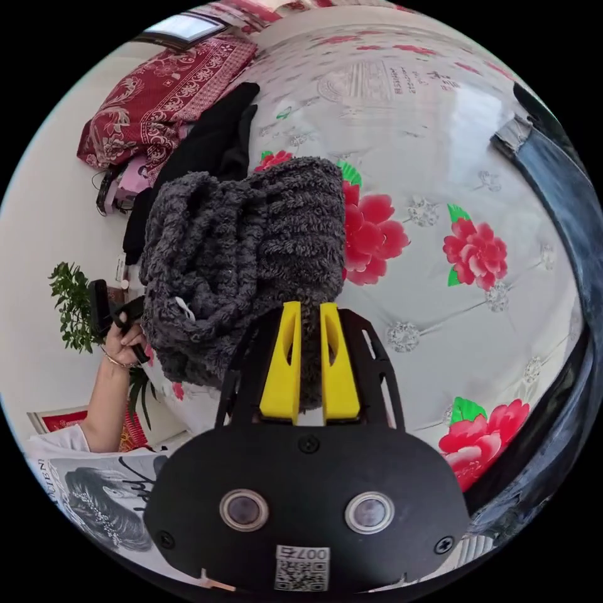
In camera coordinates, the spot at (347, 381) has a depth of 7 centimeters.
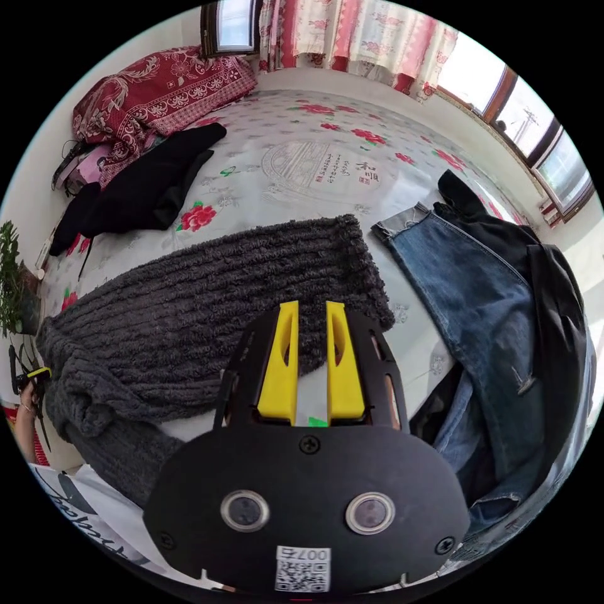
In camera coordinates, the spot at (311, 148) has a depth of 39 centimeters.
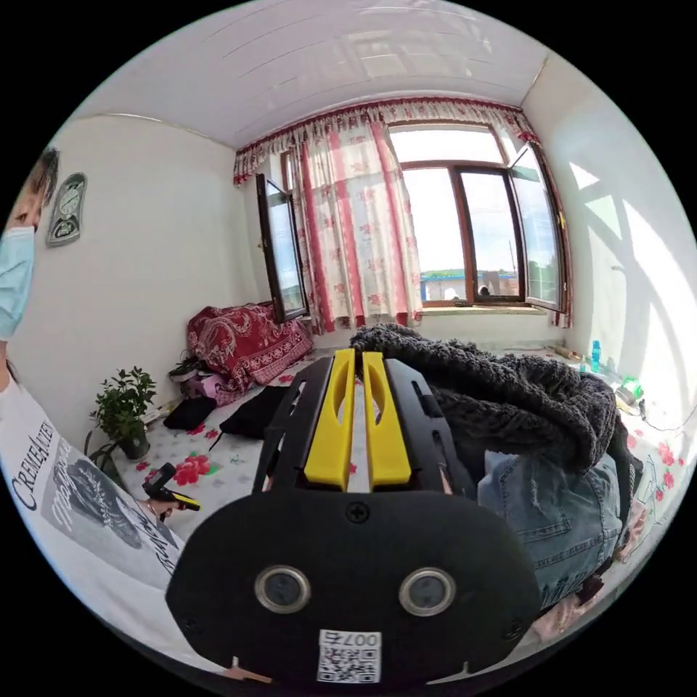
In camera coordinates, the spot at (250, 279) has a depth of 200 centimeters.
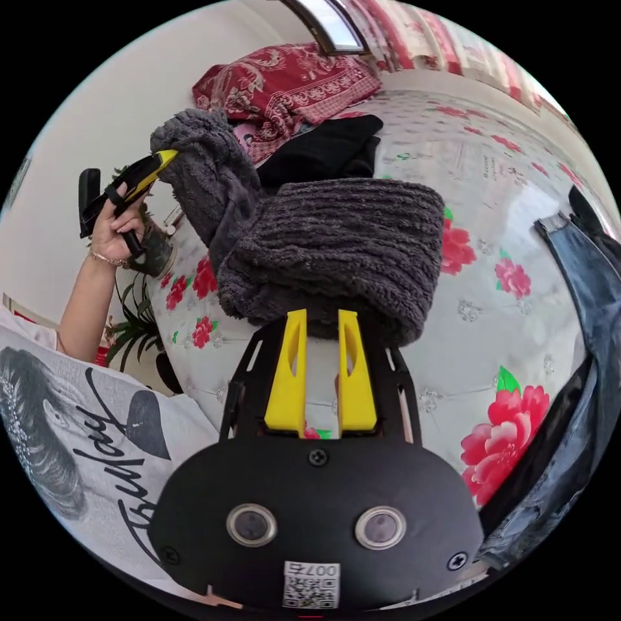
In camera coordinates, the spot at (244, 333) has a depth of 34 centimeters.
